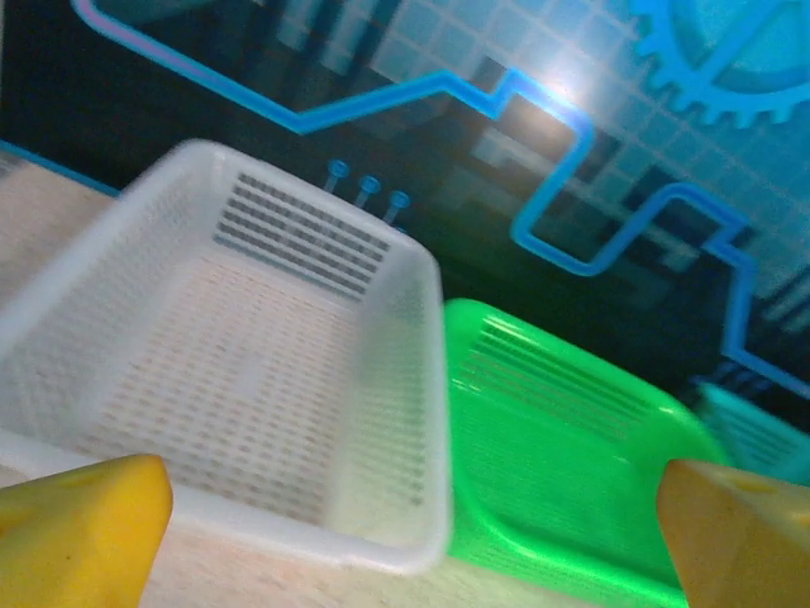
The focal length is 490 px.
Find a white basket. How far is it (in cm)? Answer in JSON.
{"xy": [241, 328], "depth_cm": 44.8}
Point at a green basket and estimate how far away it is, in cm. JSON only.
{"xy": [563, 440], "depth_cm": 57.6}
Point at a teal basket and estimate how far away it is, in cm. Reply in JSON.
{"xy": [763, 443], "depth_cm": 70.5}
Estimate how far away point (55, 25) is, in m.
0.435
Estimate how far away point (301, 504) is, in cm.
36.5
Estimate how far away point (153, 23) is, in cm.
43.4
